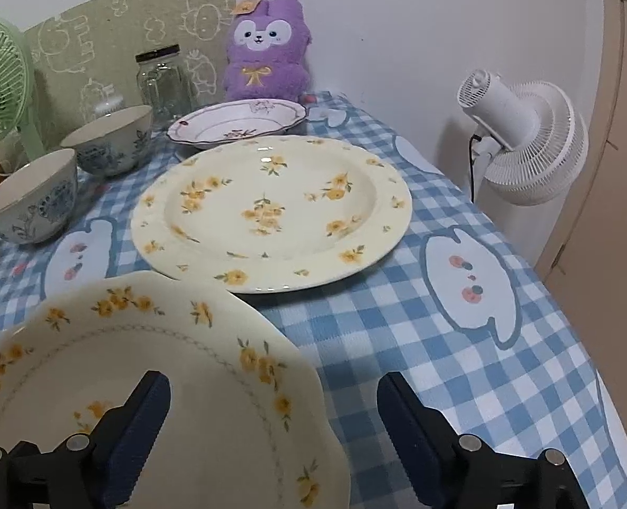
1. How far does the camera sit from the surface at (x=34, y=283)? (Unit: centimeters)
20.4 centimeters
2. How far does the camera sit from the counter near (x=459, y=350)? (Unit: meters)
0.165 meters
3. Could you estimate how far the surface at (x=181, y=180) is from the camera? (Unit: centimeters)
25.2 centimeters
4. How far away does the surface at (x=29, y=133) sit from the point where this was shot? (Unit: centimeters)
35.1 centimeters
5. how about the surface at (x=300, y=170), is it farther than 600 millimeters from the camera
no
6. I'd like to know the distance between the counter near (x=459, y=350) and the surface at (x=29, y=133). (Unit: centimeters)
62.5 centimeters
